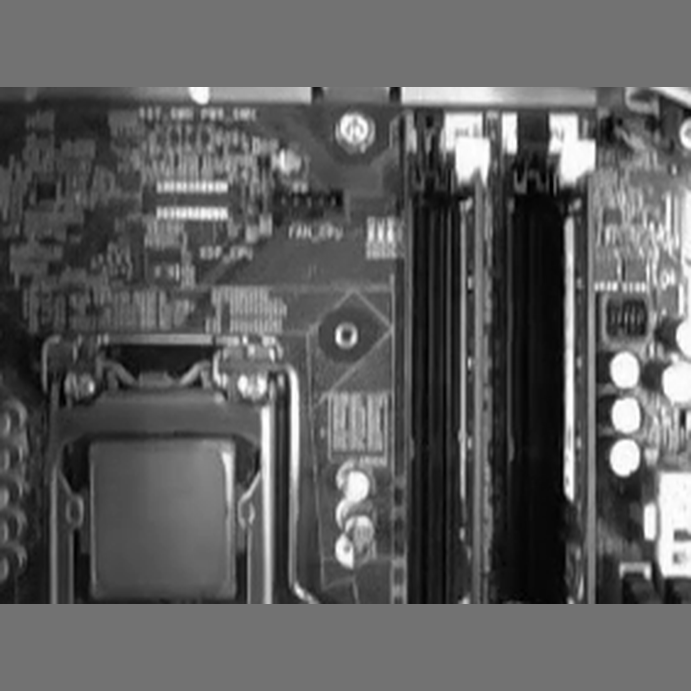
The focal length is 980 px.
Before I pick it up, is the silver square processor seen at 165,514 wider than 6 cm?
Nope

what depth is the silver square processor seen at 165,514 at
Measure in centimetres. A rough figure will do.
20 cm

